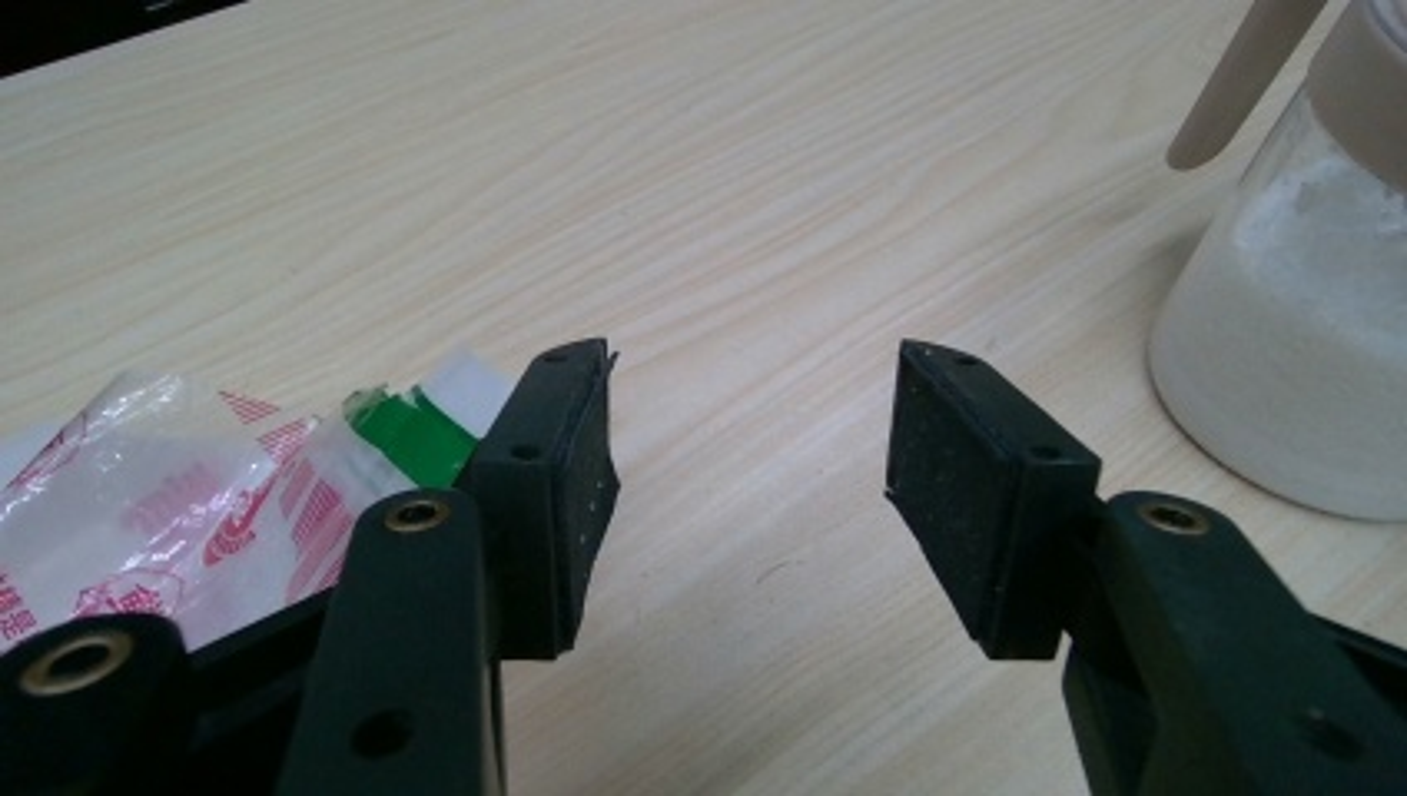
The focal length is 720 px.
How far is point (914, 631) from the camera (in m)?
0.159
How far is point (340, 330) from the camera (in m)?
0.228
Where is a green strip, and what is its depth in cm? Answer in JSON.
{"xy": [409, 436], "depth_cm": 12.6}
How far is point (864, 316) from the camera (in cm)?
21.4
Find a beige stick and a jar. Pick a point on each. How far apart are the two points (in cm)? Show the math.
Beige stick: at (1239, 81), depth ~ 18.4 cm
Jar: at (1279, 333), depth ~ 14.7 cm
Gap in the image plane ~ 7.1 cm
Depth gap = 18.4 - 14.7 = 3.7 cm
Straight-line distance = sqrt(gap in the image plane**2 + depth gap**2) = sqrt(7.1**2 + 3.7**2) = 8.0 cm
